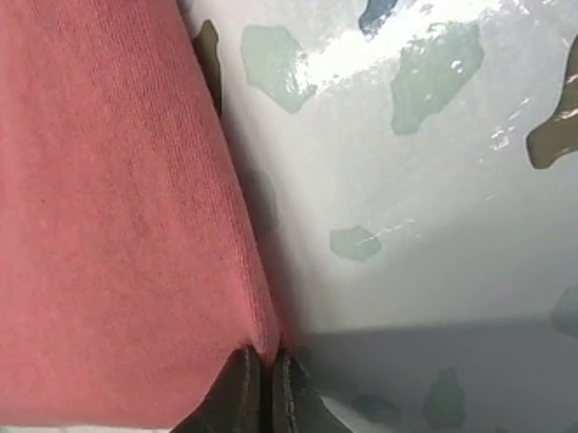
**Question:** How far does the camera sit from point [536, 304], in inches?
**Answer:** Roughly 4.2 in from the viewpoint.

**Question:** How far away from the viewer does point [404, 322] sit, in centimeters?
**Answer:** 12.6 cm from the camera.

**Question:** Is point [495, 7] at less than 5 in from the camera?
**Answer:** Yep.

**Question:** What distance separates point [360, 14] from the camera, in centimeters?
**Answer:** 11.3 cm, roughly.

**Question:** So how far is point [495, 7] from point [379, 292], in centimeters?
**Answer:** They're about 5.3 cm apart.

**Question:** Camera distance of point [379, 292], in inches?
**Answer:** That's 5.0 in.

